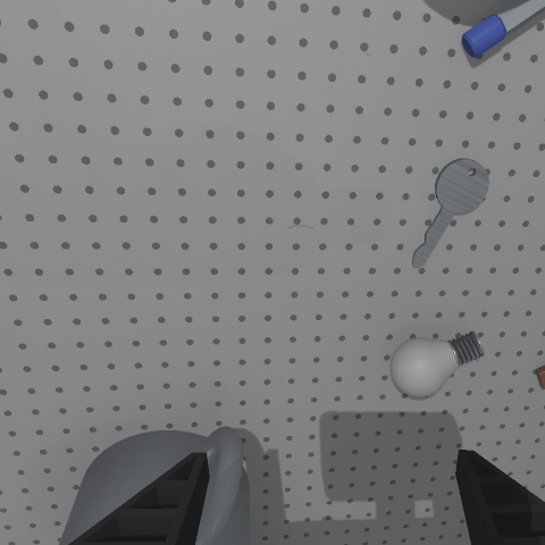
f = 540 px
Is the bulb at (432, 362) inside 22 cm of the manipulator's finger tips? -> yes
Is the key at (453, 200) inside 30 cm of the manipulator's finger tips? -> yes
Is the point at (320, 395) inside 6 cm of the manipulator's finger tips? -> no
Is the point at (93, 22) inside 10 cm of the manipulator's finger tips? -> no
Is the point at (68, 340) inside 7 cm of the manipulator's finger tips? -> no
